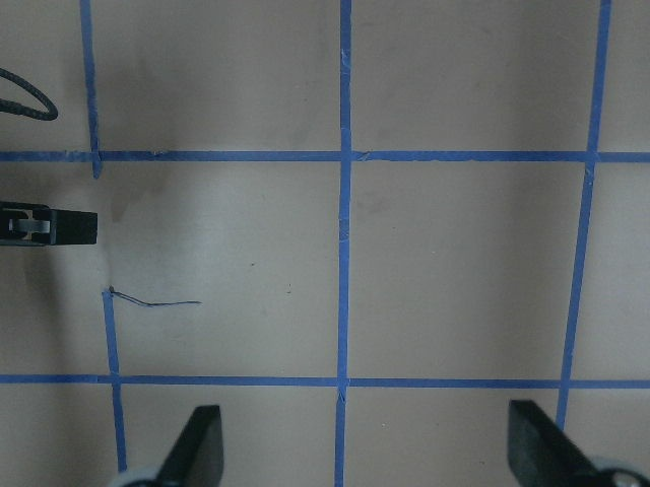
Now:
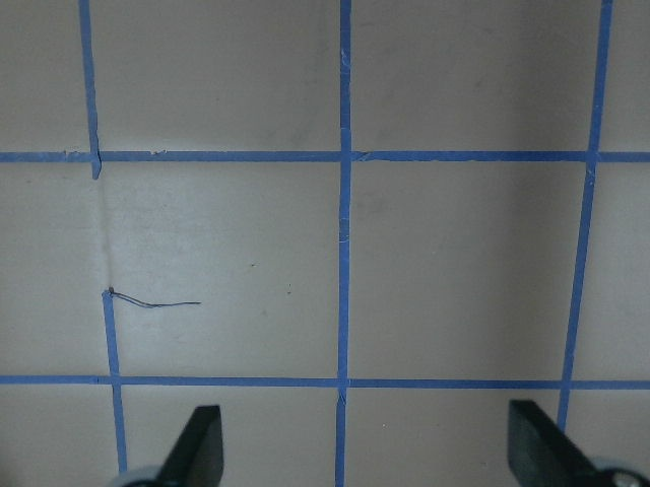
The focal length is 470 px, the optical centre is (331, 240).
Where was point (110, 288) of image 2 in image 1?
[110, 287]
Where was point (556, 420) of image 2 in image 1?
[555, 420]
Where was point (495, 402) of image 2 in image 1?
[494, 401]
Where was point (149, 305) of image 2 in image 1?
[149, 305]
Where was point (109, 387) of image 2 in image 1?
[108, 386]
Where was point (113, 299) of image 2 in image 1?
[113, 299]
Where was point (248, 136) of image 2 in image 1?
[248, 136]
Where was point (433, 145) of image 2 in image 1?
[432, 145]
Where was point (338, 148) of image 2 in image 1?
[338, 148]
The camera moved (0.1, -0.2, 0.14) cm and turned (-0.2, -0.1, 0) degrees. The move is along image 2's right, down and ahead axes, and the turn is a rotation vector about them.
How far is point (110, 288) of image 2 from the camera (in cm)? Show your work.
Match in image 1: (110, 287)
Lens distortion: small
Without the rotation = (110, 287) rotated by (0.2, 0.1, 0) degrees = (111, 285)
Disparity in y = 285 − 288 = -3 px, too small to triangulate
Depth by eye ≈ 49.0 cm
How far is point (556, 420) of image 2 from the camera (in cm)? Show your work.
Match in image 1: (555, 420)
Lens distortion: small
Without the rotation = (555, 420) rotated by (0.2, 0.1, 0) degrees = (556, 418)
Disparity in y = 418 − 420 = -2 px, too small to triangulate
Depth by eye ≈ 51.3 cm
